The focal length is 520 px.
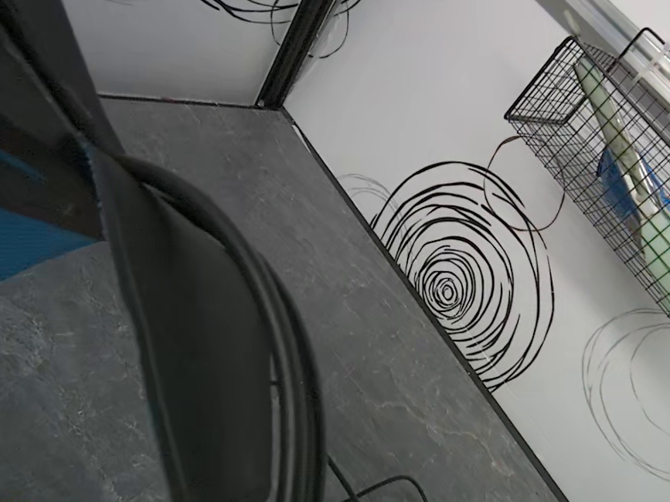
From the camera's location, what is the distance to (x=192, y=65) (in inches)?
32.01

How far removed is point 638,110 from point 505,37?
21.4 centimetres

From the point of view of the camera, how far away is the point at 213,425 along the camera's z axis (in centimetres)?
12.4

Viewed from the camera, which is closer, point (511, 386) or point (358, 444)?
point (358, 444)

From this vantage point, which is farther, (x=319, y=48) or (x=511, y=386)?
(x=319, y=48)

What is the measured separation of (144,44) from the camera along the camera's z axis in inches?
29.70

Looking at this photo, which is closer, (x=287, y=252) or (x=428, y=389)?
(x=428, y=389)

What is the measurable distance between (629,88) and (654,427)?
375mm

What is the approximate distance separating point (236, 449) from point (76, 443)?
36.4cm

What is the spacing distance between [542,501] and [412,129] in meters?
0.505

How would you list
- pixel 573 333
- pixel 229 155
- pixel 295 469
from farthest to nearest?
pixel 229 155
pixel 573 333
pixel 295 469

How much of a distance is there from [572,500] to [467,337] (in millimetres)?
245

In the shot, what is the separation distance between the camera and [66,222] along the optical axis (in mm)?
177

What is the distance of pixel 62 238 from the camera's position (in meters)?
0.195

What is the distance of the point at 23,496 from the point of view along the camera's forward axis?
1.334ft

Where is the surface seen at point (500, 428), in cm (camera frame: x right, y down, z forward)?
(21.5, 21.5, 64.1)

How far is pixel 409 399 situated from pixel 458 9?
0.484 meters

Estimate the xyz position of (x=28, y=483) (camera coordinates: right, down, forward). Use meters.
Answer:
(-0.200, 0.148, 0.413)

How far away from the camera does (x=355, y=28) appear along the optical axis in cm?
82.1

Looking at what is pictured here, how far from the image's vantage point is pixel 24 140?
0.149 meters

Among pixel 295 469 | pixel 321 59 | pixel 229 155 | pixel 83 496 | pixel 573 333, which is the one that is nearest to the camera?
pixel 295 469

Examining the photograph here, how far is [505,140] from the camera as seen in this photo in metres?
0.659

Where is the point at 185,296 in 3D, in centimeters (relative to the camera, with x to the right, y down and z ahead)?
(-3.4, 1.0, 13.6)
